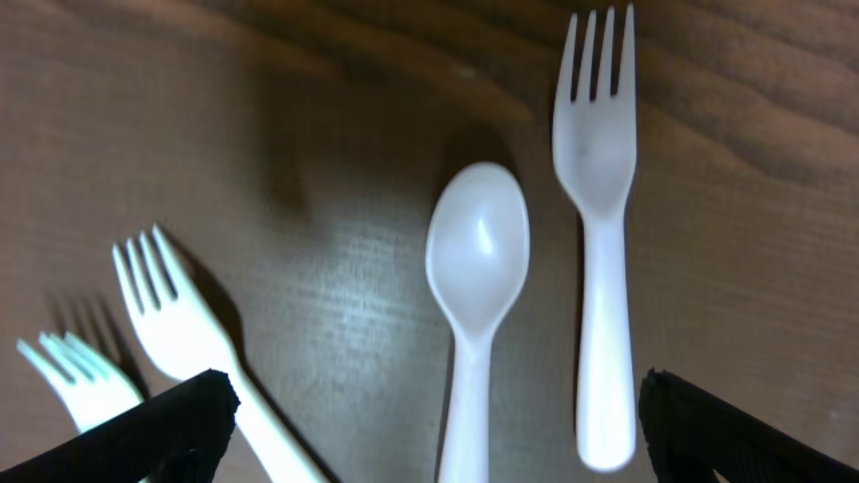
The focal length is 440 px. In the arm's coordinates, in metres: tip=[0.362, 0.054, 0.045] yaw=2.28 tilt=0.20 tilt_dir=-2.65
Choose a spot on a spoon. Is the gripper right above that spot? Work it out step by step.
Spoon: at (478, 243)
Where the gripper would land: (423, 296)
Offset right in the picture ≈ 0.017 m
Offset up in the picture ≈ 0.021 m
Picture right, in the arm's axes = (cos(yaw), sin(yaw)) = (cos(2.28), sin(2.28)) = (-0.651, 0.759)
Picture up, in the arm's axes = (-sin(yaw), cos(yaw)) = (-0.759, -0.651)
Move = offset right * picture right + offset up * picture up = 0.017 * (-0.651, 0.759) + 0.021 * (-0.759, -0.651) = (-0.027, -0.001) m
Target = tip + move = (0.362, 0.054) + (-0.027, -0.001) = (0.335, 0.053) m
Length of the move = sqrt((-0.027)^2 + (-0.001)^2) = 0.027 m
Lined up (within 0.02 m)? 0.027 >= 0.02, so no
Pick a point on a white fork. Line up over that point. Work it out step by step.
White fork: at (595, 122)
Where the gripper would land: (423, 296)
Offset right in the picture ≈ 0.052 m
Offset up in the picture ≈ 0.059 m
Picture right, in the arm's axes = (cos(yaw), sin(yaw)) = (cos(2.28), sin(2.28)) = (-0.651, 0.759)
Picture up, in the arm's axes = (-sin(yaw), cos(yaw)) = (-0.759, -0.651)
Move = offset right * picture right + offset up * picture up = 0.052 * (-0.651, 0.759) + 0.059 * (-0.759, -0.651) = (-0.079, 0.001) m
Target = tip + move = (0.362, 0.054) + (-0.079, 0.001) = (0.283, 0.055) m
Length of the move = sqrt((-0.079)^2 + 0.001^2) = 0.079 m
Already lined up (within 0.02 m)? 0.079 >= 0.02, so no
